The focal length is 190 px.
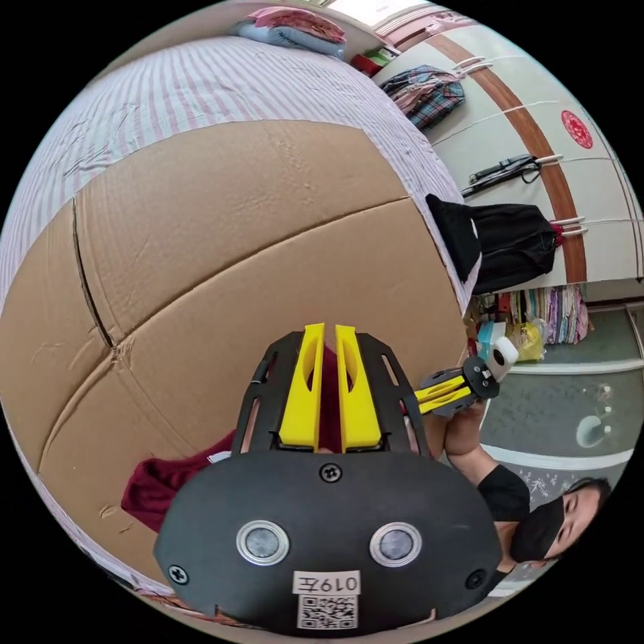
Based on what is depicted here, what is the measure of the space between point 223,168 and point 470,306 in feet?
7.907

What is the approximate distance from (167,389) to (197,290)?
4.98 inches

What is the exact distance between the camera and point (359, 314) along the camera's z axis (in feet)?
1.057

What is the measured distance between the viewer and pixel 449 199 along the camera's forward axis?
0.652 metres

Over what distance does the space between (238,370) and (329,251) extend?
228mm

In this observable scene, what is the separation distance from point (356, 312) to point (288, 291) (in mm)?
123

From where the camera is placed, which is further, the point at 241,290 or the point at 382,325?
the point at 382,325

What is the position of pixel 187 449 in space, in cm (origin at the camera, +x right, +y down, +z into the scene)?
(-17.5, 15.8, 17.2)

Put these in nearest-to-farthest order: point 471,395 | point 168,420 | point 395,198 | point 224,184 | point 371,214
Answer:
point 168,420
point 224,184
point 471,395
point 371,214
point 395,198

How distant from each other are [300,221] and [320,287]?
112mm

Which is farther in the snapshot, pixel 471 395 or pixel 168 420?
pixel 471 395

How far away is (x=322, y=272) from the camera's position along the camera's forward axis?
289 millimetres

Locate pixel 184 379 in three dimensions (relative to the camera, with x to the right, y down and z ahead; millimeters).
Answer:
(-166, 63, 184)

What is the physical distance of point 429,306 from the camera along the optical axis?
1.454 feet

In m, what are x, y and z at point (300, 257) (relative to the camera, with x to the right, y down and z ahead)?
(-0.036, -0.103, 0.271)

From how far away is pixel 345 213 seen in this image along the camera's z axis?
323mm

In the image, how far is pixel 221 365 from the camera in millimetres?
209

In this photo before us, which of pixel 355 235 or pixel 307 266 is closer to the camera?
pixel 307 266

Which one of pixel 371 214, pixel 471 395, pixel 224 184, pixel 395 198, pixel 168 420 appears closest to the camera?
pixel 168 420

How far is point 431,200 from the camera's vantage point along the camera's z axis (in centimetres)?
52.0

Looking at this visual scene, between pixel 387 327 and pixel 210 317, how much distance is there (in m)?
0.301

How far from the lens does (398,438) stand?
61 millimetres

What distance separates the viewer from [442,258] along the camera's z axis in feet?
1.660
